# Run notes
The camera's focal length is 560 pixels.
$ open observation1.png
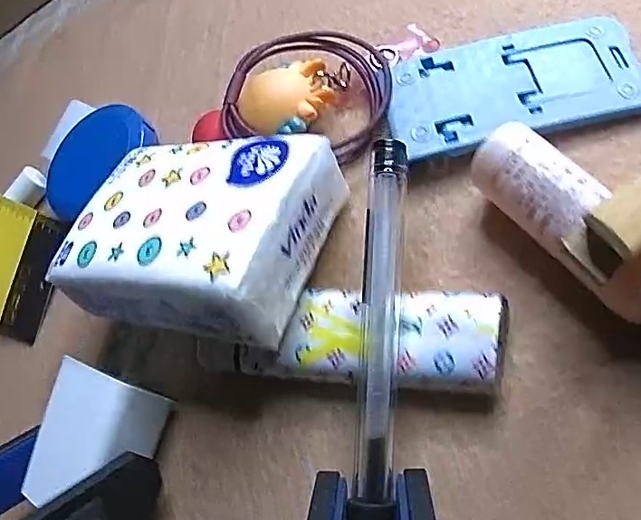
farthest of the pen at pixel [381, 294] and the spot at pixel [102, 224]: The spot at pixel [102, 224].
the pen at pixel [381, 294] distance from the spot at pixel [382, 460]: 0.038 m.
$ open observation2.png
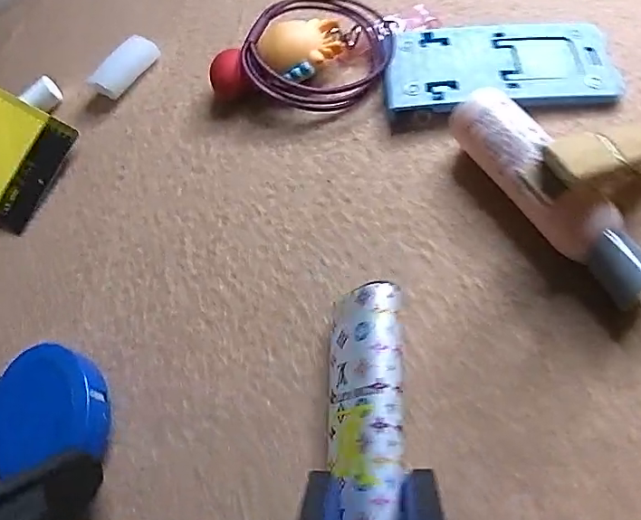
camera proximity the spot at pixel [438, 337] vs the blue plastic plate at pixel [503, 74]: The spot at pixel [438, 337].
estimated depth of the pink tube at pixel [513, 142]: 0.146 m.
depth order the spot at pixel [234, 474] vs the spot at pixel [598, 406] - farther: The spot at pixel [234, 474].
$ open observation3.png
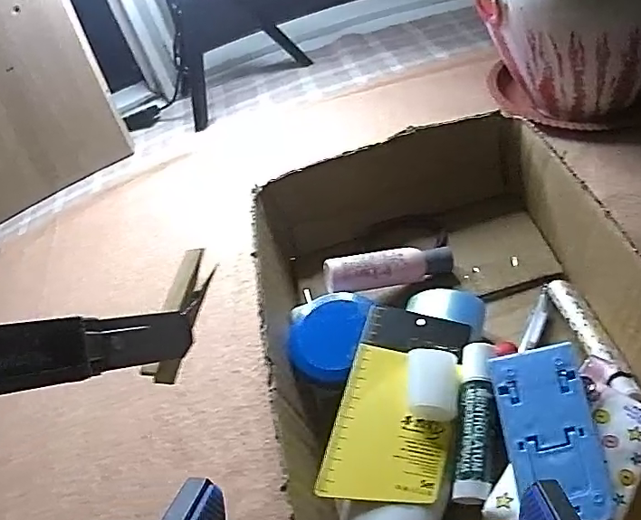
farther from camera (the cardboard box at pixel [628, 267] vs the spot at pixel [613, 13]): The spot at pixel [613, 13].
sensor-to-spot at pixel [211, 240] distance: 0.434 m.
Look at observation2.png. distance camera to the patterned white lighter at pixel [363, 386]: 0.131 m.
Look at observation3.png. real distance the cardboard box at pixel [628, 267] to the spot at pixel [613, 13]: 0.196 m.
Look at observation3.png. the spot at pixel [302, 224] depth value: 0.367 m.
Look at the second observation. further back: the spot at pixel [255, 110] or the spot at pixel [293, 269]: The spot at pixel [255, 110].
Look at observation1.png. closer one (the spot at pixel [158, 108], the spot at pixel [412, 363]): The spot at pixel [412, 363].
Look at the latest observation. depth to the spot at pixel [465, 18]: 0.627 m.
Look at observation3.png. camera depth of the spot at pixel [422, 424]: 0.235 m.
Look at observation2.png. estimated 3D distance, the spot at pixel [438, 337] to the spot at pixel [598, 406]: 0.047 m.
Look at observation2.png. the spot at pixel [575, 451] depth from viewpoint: 0.126 m.
